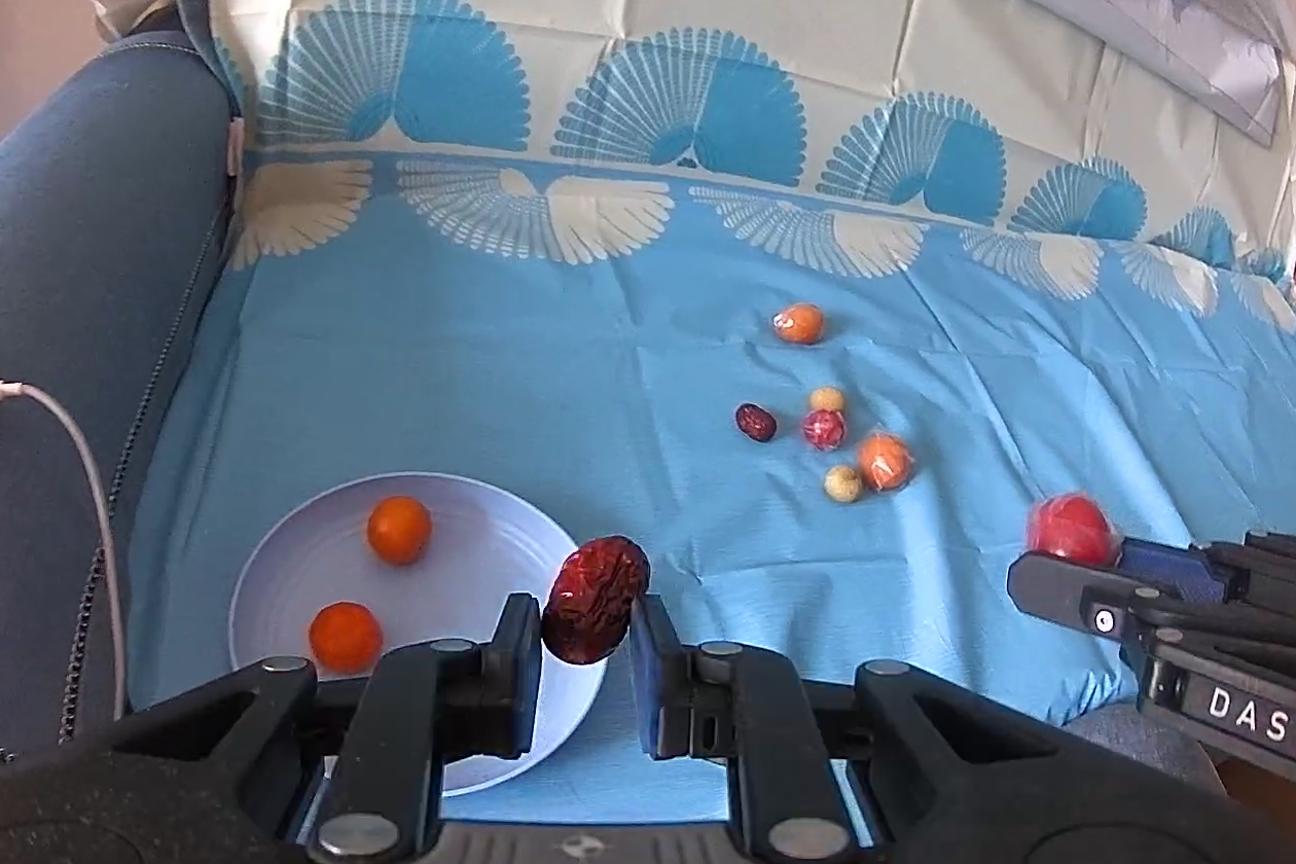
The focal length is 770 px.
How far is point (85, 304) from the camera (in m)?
0.376
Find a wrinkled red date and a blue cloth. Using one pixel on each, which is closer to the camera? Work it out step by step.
Wrinkled red date: pixel (602, 577), depth: about 15.0 cm
Blue cloth: pixel (407, 340), depth: about 57.2 cm
Comparison: 15.0 < 57.2
Answer: wrinkled red date
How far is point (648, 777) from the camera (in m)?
0.364
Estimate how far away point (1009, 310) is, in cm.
73.5
